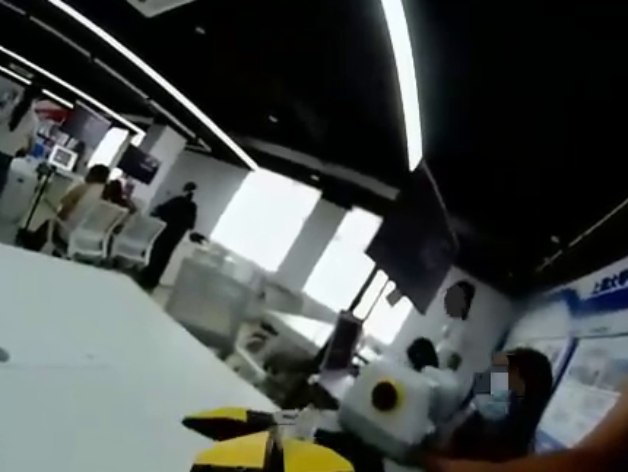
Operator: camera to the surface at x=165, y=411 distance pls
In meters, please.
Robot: It's about 0.485 meters away.
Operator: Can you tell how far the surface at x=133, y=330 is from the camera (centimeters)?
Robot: Around 72.5 centimeters.
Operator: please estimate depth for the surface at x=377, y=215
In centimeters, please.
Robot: The surface at x=377, y=215 sits about 511.8 centimeters away.
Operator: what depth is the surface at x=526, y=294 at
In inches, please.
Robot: The depth is 147.9 inches.
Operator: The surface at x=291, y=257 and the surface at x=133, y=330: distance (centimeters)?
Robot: Straight line: 446.6 centimeters.
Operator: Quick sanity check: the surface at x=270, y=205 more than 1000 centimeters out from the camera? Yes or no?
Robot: no
